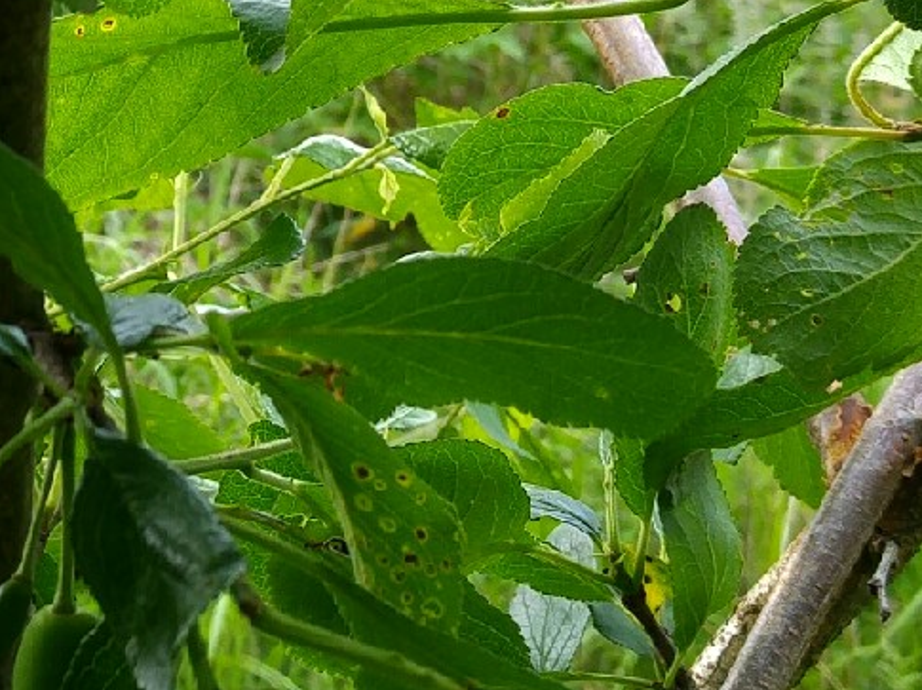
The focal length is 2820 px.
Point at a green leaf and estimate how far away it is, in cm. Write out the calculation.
Pixel: (489, 343)
Endpoints: (234, 320), (710, 373)
Apparent size = sqrt((710 - 234)^2 + (373 - 320)^2) = 479 px
Actual size ≈ 6.0 cm
Distance from the camera = focal length * actual size / apparent size = 2820 * 6.0 / 479 = 35.3 cm
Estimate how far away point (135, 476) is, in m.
0.32
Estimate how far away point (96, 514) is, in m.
0.32
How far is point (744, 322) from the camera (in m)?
0.46
